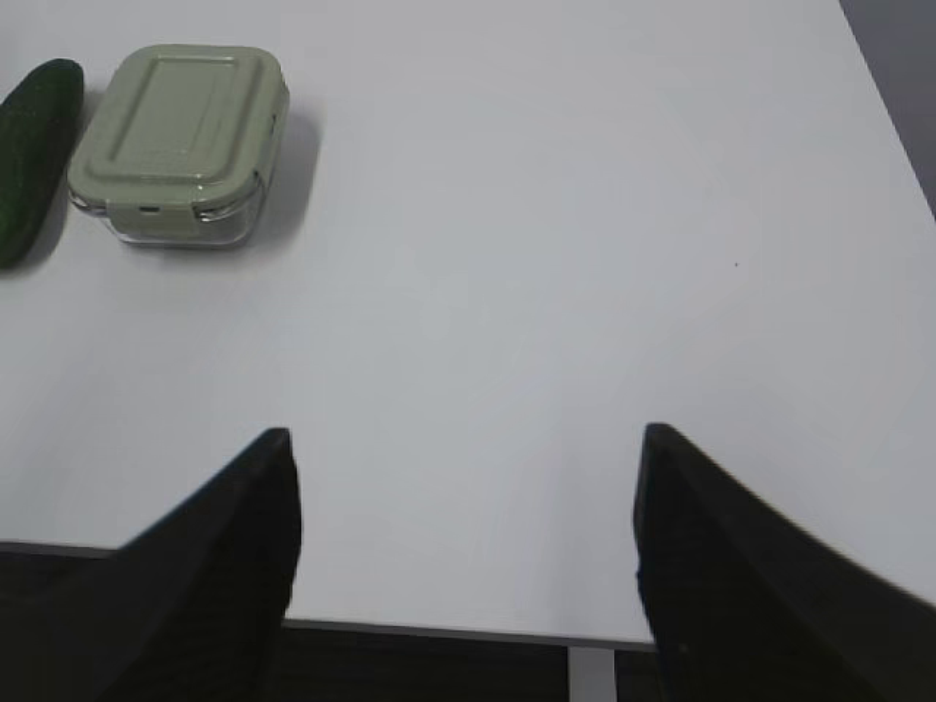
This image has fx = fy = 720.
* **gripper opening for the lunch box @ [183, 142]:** 11.0 cm.
